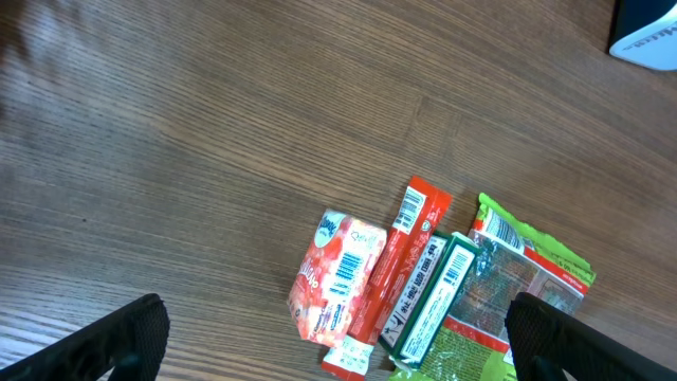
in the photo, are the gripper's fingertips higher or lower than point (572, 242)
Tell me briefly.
In the photo, the gripper's fingertips appear lower than point (572, 242).
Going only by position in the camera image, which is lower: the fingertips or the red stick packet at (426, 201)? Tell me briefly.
The fingertips are lower in the camera image.
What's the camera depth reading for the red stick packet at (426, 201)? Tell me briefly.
I'd estimate 25.3 centimetres.
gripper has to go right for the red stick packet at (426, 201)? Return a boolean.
true
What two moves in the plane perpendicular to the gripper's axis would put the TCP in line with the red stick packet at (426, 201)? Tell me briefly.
You'd move 6.5 centimetres to the right and 4.6 centimetres down.
